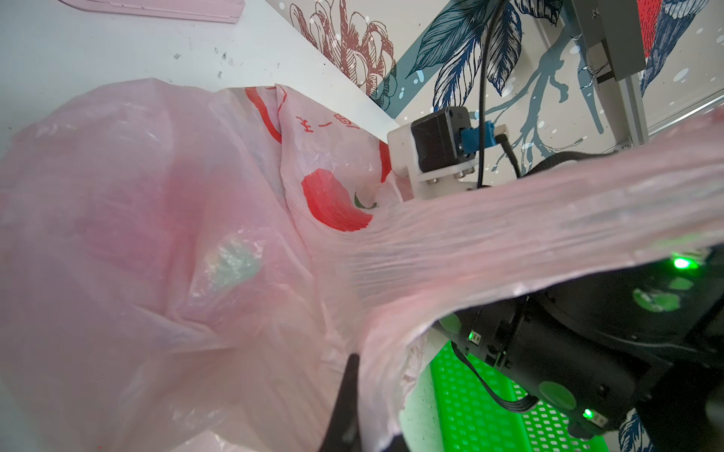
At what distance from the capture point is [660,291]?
89 mm

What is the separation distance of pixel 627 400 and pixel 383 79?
0.60m

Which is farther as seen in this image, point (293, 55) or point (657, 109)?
point (657, 109)

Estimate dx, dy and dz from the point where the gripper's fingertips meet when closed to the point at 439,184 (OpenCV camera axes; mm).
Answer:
(50, -72, 64)

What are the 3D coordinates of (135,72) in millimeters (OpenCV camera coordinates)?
(-196, -121, 221)

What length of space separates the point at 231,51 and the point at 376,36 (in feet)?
1.02

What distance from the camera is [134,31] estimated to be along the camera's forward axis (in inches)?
9.38

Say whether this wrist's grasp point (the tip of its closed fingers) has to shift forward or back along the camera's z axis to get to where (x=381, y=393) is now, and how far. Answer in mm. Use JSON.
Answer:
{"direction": "back", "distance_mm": 21}

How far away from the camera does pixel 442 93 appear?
2.011 ft

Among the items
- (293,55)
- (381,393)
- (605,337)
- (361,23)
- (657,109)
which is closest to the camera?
(381,393)

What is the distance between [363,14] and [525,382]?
1.884 ft

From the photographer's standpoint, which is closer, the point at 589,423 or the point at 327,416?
the point at 589,423

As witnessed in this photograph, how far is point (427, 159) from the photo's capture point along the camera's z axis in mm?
155

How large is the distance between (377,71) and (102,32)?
459mm

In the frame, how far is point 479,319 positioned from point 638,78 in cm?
82.5

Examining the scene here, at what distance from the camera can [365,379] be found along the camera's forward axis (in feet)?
0.26

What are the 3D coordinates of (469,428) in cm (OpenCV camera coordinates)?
(11.5, 20.5, 26.7)

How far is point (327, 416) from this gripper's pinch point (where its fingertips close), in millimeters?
88

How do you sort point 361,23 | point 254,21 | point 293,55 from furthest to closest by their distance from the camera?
point 361,23 > point 293,55 > point 254,21

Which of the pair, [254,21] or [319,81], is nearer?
[254,21]

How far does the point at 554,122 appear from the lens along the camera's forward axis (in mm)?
688

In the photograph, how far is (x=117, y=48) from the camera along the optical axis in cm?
21.9

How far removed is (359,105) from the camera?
20.62 inches

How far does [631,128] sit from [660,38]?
189 millimetres

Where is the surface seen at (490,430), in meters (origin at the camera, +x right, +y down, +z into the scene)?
(0.129, 0.195, 0.251)

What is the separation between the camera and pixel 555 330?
0.13 meters

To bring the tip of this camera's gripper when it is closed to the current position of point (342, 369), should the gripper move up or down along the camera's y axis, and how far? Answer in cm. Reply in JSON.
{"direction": "down", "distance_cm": 3.7}
